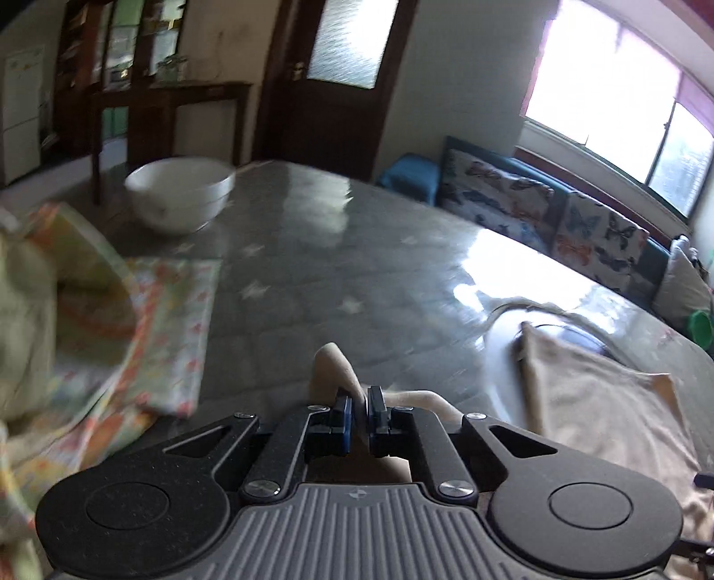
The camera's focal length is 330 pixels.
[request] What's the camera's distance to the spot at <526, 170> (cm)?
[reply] 157 centimetres.
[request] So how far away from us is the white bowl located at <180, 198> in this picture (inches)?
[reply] 12 inches.
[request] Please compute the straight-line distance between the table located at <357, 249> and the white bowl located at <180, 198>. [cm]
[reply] 21 centimetres.
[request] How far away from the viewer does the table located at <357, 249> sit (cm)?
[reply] 39 centimetres.
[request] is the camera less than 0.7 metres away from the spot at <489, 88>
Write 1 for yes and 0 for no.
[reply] 0
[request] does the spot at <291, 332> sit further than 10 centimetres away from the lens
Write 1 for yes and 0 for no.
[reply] 1
